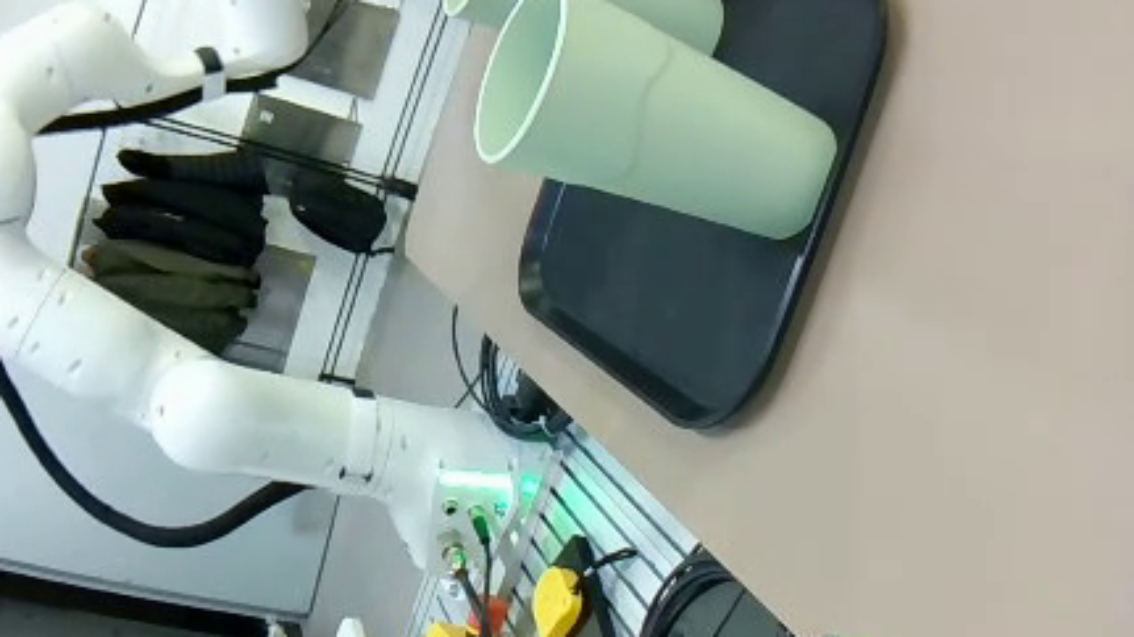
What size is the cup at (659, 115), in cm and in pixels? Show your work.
Physical span ≈ 16.9 cm
Endpoints: (489, 58), (826, 171)
Span in pixels = sqrt((826 - 489)^2 + (171 - 58)^2) = 355 px
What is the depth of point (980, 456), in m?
0.331
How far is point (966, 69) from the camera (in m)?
0.368
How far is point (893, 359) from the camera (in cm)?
38.4
